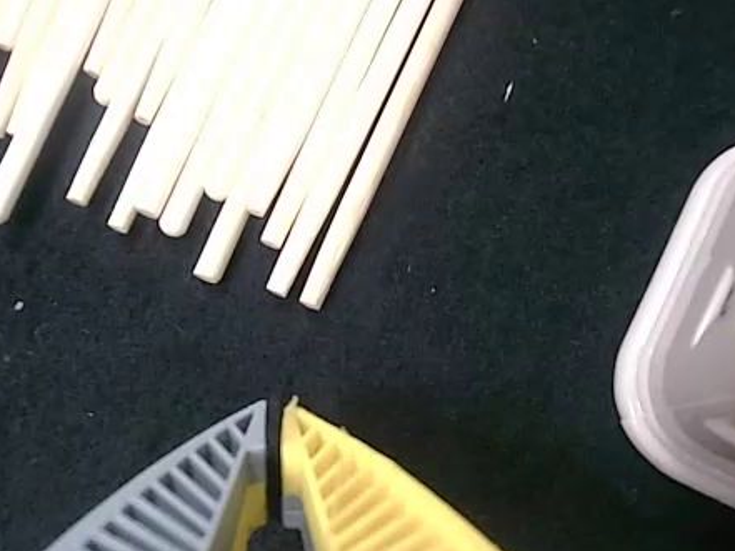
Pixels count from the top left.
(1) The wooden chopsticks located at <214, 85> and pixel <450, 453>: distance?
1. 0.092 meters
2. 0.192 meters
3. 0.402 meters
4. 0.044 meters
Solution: 1
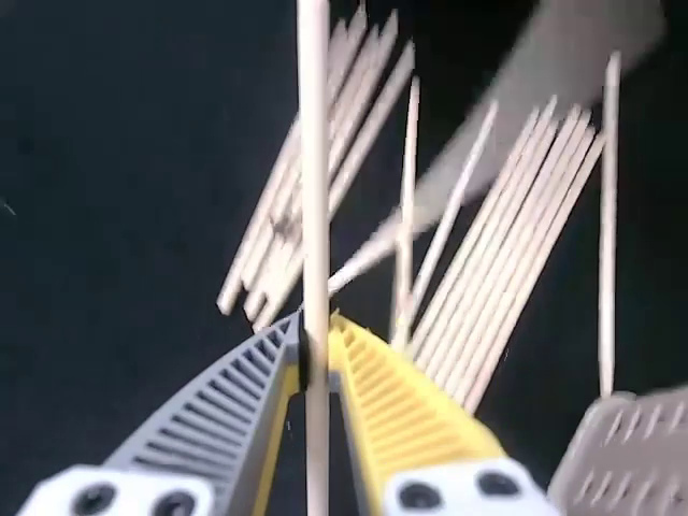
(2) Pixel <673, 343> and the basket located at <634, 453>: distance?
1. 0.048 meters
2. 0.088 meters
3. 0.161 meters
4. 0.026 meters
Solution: 2
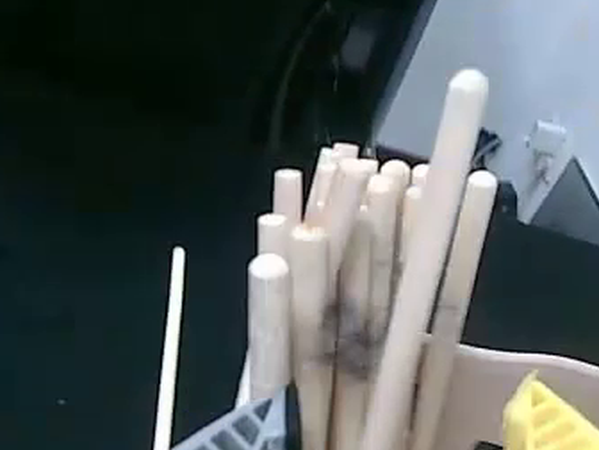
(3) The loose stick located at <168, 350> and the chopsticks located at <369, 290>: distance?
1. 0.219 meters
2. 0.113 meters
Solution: 1
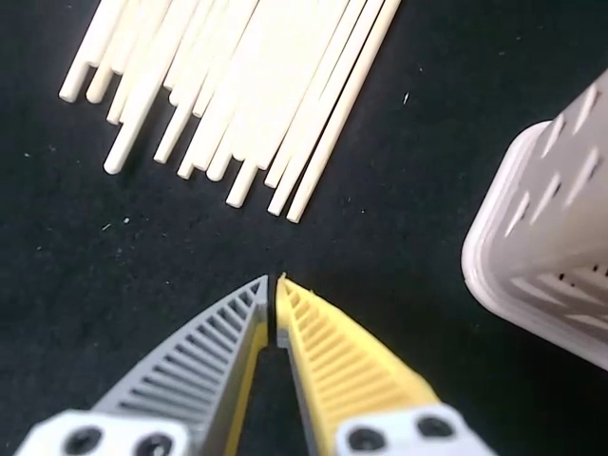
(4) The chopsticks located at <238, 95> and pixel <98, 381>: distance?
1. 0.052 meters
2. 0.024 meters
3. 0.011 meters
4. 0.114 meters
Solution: 4
